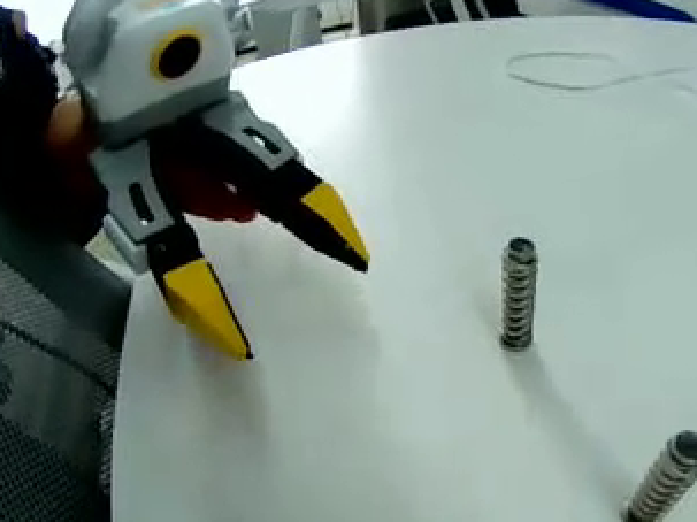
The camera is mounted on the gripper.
- How far away from the viewer does the spot at <226, 442> sit?
- 216 mm.
- What's the spatial distance between the spot at <125, 72> and the spot at <629, 238>?
- 298 mm.
- Tell me the distance between the camera and the spot at <659, 178>.
- 315 mm.
- depth from camera for the spot at <332, 233>
- 234 mm.
- What distance is there between the spot at <541, 477> and the spot at <659, 178>?
- 269 mm.
- For the spot at <157, 520> and the spot at <629, 238>, whose distance to the camera is larger?
- The spot at <629, 238>.
- What depth does the camera see the spot at <541, 477> at?
- 167 mm.
- What's the z-distance of the spot at <125, 72> from the camera?
- 196 mm.
